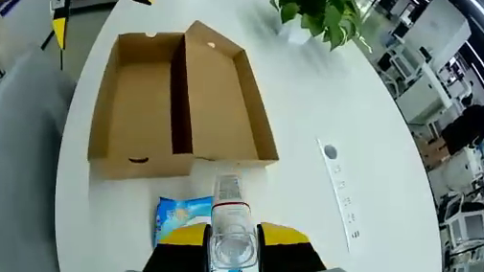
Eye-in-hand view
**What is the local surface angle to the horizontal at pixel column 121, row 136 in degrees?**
0

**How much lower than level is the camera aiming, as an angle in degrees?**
56

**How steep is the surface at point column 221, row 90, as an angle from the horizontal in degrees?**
31

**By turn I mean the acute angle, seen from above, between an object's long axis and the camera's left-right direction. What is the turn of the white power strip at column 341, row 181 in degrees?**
77

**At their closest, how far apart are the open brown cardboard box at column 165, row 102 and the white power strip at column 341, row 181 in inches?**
6

